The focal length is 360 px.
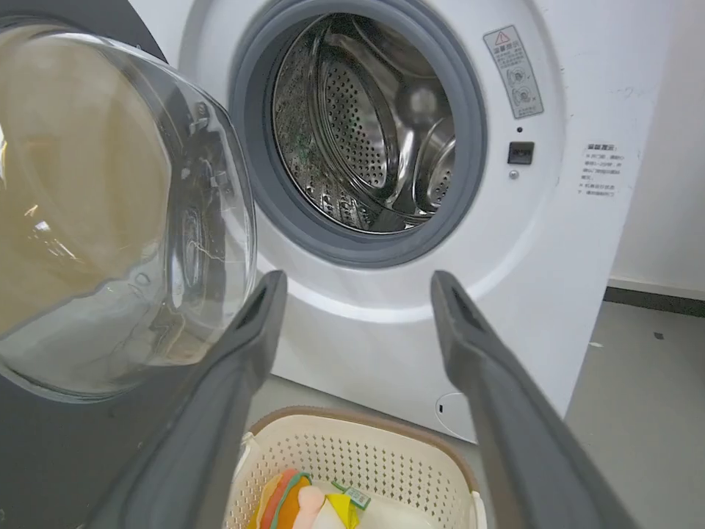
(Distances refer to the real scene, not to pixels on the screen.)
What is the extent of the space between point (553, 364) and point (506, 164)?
0.817 feet

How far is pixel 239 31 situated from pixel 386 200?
1.661 ft

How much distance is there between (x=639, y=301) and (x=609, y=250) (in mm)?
654

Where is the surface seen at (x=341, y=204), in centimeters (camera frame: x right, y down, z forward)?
(-2.4, -13.6, 81.5)

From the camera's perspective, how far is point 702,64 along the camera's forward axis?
1.952 feet

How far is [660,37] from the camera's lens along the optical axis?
25.3 cm

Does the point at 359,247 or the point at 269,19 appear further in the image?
the point at 359,247

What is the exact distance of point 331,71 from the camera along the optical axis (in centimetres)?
74.5

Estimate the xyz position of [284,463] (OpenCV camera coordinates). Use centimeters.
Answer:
(-9.9, 28.9, 52.4)

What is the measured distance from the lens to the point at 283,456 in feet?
1.71

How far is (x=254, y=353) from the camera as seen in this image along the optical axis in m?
0.08

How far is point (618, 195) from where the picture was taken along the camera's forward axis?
316mm

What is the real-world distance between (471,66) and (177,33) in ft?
1.19

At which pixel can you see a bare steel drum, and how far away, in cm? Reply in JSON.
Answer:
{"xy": [368, 125], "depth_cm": 78.6}

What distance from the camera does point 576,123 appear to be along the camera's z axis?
30.4 cm

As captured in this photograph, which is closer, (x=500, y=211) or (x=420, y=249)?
(x=500, y=211)

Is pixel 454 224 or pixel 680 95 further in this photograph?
pixel 680 95

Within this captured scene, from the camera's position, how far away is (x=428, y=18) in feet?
1.07
